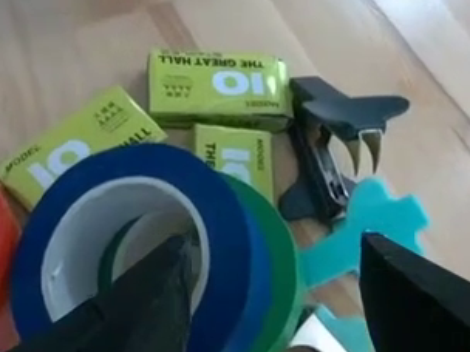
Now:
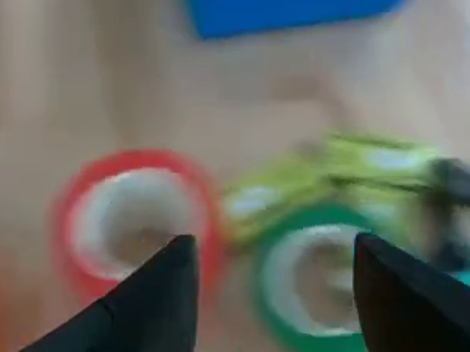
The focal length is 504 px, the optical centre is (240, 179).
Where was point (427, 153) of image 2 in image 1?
[281, 72]
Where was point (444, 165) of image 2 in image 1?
[304, 87]
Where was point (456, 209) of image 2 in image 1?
[322, 140]
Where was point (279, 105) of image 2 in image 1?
[83, 25]
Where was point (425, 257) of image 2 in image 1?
[293, 195]
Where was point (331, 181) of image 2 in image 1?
[166, 120]
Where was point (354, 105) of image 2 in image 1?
[184, 15]
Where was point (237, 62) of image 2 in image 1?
out of view
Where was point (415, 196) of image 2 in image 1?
[272, 124]
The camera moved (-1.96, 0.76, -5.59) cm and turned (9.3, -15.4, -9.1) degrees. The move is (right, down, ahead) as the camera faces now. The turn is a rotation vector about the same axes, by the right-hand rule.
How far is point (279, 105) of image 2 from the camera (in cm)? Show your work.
In image 1: (83, 25)
Lens distortion: small
With the camera's turn undone = (83, 25) rotated by (-9.3, 15.4, 9.1) degrees = (244, 105)
Parallax in x = 244 - 279 = -35 px
Pixels from centre = 244 - 240 = 4 px
Depth = (focal length * move right - pixels from centre * move ahead) / parallax = (504 * (-1.96) - 4 * (-5.59)) / (-35) = (-987.84 - (-22.36)) / (-35) = -965.48 / (-35) = 27.6 cm
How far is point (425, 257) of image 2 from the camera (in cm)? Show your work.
In image 1: (293, 195)
Lens distortion: small
With the camera's turn undone = (293, 195) rotated by (-9.3, 15.4, 9.1) degrees = (429, 303)
Parallax in y = 303 - 257 = 46 px
Pixels from centre = 303 - 179 = 124 px
Depth = (focal length * move down - pixels from centre * move ahead) / parallax = (504 * 0.76 - 124 * (-5.59)) / 46 = (383.04 - (-693.16)) / 46 = 1076.2 / 46 = 23.4 cm
